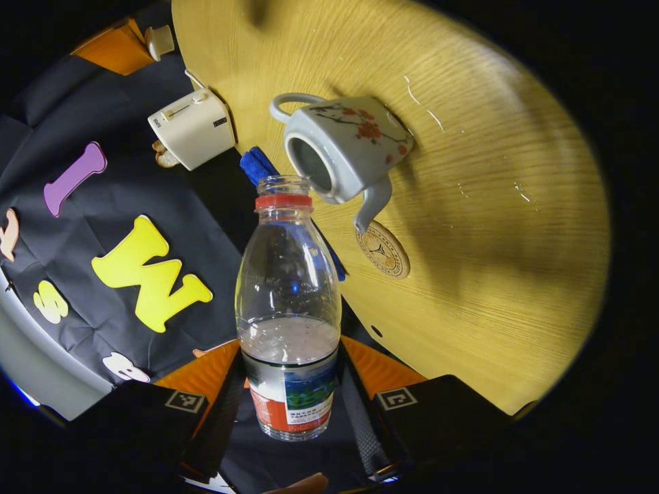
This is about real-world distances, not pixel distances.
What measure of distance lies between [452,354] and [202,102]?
71.2 centimetres

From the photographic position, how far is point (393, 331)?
507 millimetres

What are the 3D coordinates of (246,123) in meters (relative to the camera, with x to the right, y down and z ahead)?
(-0.148, -0.272, 0.337)

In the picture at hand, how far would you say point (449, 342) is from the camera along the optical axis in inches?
11.10

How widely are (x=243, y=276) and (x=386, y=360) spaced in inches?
3.55

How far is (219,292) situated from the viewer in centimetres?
58.2

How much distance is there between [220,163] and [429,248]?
2.013 ft

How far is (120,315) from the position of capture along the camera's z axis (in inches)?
17.74

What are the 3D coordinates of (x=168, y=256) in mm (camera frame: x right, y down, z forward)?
(-468, 31, 517)

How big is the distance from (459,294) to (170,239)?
2.241 ft

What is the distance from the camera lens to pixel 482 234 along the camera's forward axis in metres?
0.137

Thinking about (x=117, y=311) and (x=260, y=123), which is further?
(x=117, y=311)

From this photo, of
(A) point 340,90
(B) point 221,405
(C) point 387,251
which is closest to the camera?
(B) point 221,405

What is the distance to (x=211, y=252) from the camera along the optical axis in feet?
1.848

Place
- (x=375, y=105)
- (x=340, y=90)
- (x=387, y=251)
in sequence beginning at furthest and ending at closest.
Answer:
(x=387, y=251) → (x=340, y=90) → (x=375, y=105)

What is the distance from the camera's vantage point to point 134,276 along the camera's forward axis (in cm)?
47.2

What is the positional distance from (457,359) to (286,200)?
1.289 ft

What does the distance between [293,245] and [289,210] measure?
0.062ft

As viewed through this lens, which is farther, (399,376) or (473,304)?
(473,304)

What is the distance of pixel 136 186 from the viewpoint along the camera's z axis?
0.457 metres

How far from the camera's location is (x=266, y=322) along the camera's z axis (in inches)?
3.57

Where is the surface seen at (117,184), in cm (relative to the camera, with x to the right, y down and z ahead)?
(-65.8, -24.0, 42.3)

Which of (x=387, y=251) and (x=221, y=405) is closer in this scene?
(x=221, y=405)
